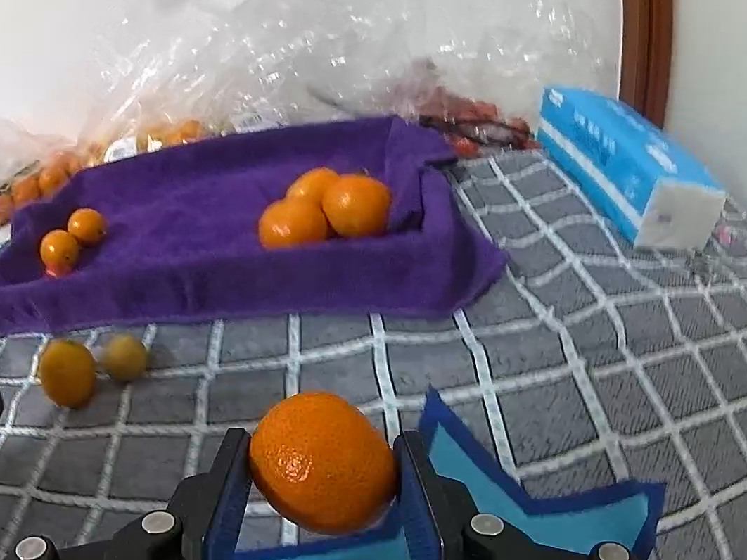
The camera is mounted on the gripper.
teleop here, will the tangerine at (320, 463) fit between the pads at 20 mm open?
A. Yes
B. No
B
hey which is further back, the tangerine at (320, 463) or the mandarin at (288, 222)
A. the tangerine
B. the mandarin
B
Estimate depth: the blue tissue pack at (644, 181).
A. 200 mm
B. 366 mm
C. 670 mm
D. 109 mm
A
